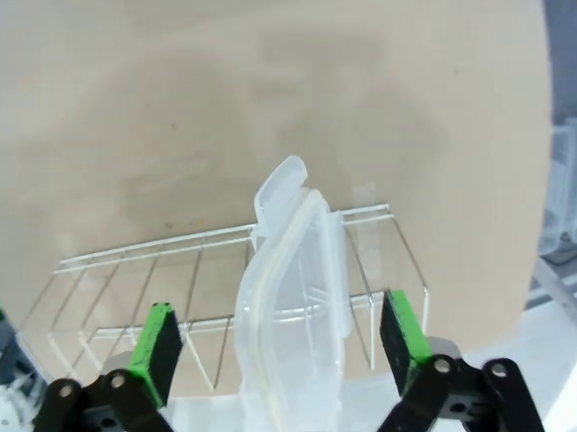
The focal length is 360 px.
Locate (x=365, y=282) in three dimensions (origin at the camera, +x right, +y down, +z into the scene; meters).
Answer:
(0.064, 0.055, 0.289)

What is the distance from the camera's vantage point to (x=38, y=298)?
1.043 ft

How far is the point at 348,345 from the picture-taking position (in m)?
0.325

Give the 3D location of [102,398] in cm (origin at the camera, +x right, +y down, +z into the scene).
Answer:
(-5.4, 5.2, 8.4)

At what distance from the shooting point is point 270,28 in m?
0.219

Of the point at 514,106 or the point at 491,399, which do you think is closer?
the point at 491,399

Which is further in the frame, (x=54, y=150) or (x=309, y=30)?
(x=54, y=150)

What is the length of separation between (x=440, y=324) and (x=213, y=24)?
0.321 metres

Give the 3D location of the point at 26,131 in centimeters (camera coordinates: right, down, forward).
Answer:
(-22.9, -7.5, 24.8)

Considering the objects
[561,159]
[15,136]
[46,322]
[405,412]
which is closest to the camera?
[405,412]

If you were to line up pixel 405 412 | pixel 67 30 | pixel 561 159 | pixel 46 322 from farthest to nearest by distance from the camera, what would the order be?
pixel 561 159
pixel 46 322
pixel 67 30
pixel 405 412

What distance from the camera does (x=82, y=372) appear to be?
36.1 centimetres

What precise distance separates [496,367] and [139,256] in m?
0.279

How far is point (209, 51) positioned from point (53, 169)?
0.550 ft

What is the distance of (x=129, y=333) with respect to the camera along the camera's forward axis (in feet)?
1.049

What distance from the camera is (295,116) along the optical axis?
0.796 feet

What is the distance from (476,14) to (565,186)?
1.285 metres

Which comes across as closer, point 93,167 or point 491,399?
point 491,399

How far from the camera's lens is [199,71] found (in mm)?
232

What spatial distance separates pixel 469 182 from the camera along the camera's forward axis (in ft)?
0.836

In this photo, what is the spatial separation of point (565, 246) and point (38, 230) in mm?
1672

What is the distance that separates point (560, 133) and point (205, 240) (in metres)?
1.336

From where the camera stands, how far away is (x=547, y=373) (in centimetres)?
126.4
